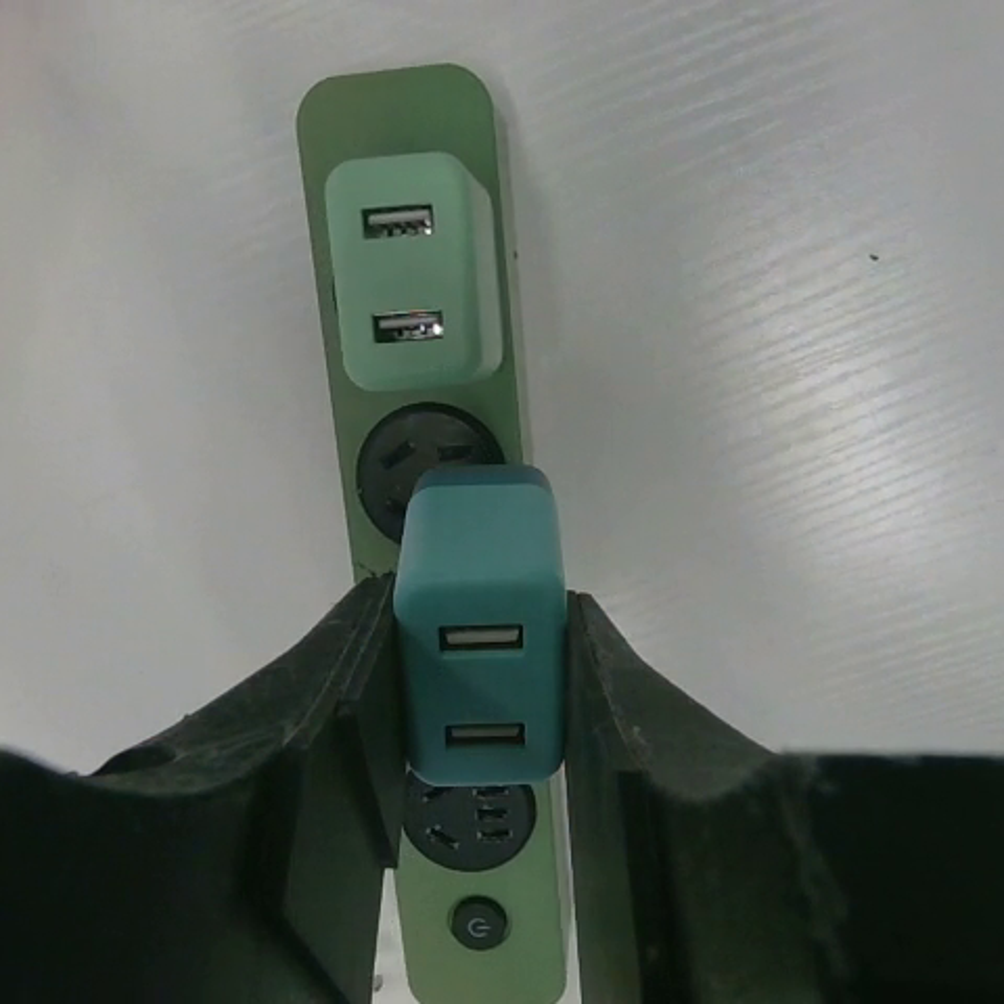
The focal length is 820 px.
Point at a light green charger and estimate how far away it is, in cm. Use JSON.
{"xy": [417, 283], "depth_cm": 14.2}
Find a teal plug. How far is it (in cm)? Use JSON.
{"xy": [480, 628], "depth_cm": 12.3}
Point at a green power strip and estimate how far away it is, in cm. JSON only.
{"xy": [402, 116], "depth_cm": 18.1}
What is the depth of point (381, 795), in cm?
10.2
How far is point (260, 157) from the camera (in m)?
0.213
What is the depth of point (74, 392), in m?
0.232
